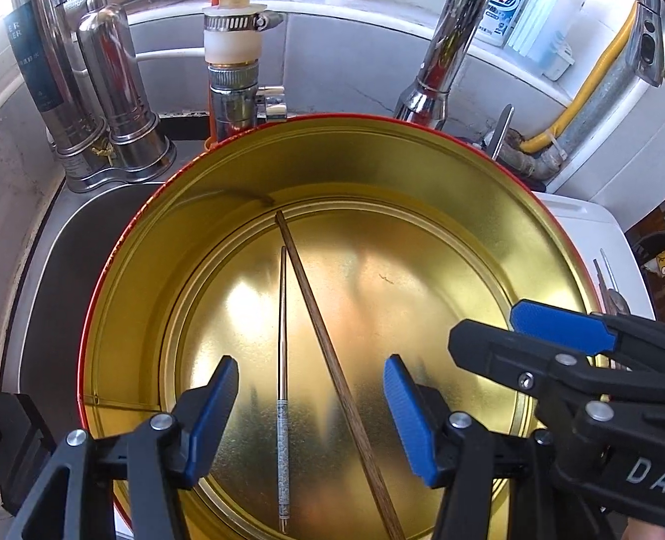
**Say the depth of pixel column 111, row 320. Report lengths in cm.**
10.4 cm.

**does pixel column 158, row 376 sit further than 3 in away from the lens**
yes

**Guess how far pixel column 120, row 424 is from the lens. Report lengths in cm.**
Close to 9.6 cm.

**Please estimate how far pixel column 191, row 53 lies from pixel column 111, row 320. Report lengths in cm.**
The distance is about 24.6 cm.

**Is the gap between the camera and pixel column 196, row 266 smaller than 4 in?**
no

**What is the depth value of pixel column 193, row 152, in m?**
Close to 0.294 m.

